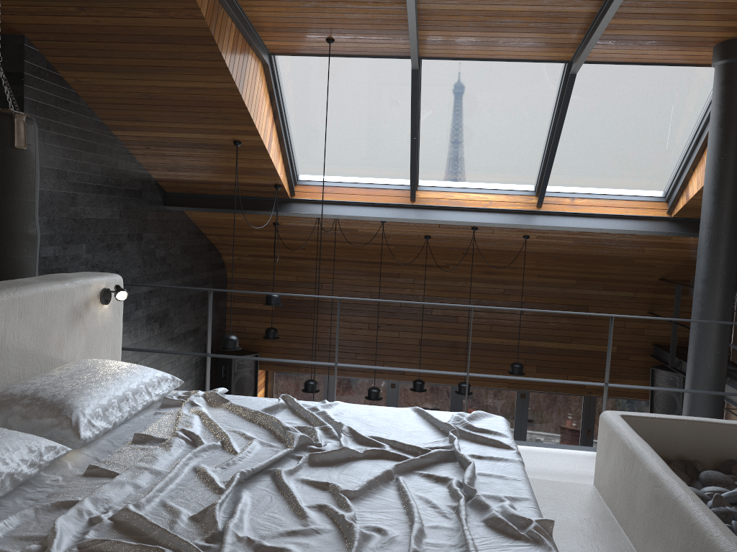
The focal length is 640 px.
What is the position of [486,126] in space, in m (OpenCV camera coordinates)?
(1.13, -1.42, 6.10)

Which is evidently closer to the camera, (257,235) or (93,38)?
(93,38)

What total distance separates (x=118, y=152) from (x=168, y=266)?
1.64 metres

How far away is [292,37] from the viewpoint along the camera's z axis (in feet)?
17.1

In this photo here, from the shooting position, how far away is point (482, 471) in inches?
83.6

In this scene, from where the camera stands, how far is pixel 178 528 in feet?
5.36

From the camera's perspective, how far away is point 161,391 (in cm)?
272

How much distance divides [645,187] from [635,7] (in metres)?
2.59

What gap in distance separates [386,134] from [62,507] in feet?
16.8

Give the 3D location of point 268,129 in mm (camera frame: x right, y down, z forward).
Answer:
(-912, -1335, 5842)

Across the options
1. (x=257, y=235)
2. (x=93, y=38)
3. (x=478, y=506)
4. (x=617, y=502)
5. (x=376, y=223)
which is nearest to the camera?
(x=478, y=506)

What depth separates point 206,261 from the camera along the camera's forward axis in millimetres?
8367

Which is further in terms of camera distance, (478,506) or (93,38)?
(93,38)

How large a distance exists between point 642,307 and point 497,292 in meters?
1.95

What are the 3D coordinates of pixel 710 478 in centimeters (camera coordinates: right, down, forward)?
(150, 89, 279)

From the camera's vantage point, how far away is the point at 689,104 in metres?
5.66

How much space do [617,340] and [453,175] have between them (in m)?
3.81

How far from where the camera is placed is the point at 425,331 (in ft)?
29.6

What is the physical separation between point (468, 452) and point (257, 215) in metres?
5.54

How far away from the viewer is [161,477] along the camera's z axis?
194cm

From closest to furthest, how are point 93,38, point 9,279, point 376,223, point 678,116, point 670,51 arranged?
point 9,279
point 93,38
point 670,51
point 678,116
point 376,223

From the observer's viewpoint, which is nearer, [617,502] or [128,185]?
[617,502]

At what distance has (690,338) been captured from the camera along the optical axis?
5.03 m
